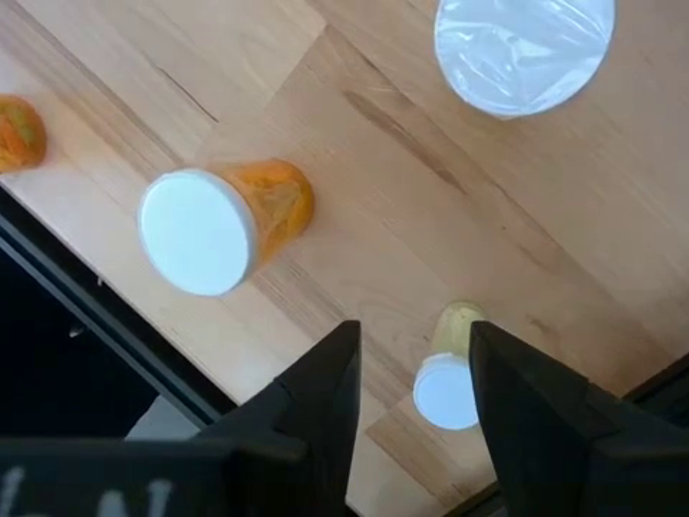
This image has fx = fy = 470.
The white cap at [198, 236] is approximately 0.043 m in width.
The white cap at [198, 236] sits 0.155 m from the camera.
